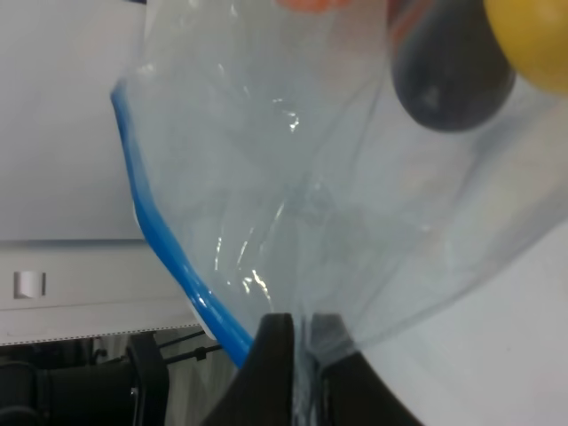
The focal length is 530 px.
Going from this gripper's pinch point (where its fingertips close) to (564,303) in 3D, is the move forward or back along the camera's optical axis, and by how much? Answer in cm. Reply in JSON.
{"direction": "forward", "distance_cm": 9.3}

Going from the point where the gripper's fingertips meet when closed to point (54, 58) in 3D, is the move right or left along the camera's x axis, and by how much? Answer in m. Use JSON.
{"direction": "left", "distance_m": 0.343}

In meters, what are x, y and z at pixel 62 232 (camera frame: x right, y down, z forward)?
(-0.381, 0.027, 0.935)

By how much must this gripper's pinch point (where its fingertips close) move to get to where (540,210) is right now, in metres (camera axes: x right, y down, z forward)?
(0.105, -0.033, 0.109)

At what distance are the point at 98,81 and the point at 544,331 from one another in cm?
78.6

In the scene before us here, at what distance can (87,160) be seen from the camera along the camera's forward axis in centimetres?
89.3

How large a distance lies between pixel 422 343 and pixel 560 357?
19.7 cm

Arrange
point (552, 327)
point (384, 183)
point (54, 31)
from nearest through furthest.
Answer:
point (552, 327) < point (384, 183) < point (54, 31)

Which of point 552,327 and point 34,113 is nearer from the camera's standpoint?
point 552,327

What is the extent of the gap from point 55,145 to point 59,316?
70.7 cm

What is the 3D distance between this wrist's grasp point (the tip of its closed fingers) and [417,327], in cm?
18.3

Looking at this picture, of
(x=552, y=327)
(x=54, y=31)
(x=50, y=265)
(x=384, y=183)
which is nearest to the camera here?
(x=552, y=327)

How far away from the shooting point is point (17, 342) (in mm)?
1403

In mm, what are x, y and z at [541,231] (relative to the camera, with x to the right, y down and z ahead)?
(109, 6, 228)

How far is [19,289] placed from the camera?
134.8 centimetres

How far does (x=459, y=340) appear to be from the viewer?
262 mm

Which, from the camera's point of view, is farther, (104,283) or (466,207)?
(104,283)

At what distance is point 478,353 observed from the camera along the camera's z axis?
0.25 meters

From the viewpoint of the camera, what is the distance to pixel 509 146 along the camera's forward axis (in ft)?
0.78

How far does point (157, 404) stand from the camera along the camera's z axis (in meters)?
0.58

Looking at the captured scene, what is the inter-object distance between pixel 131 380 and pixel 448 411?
1.350ft

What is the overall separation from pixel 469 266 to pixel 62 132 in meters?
0.76

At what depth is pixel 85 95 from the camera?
2.782 feet

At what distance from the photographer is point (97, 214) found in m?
0.94

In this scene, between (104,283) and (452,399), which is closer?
(452,399)

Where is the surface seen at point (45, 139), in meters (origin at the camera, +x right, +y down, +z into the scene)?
(-0.372, -0.120, 0.849)
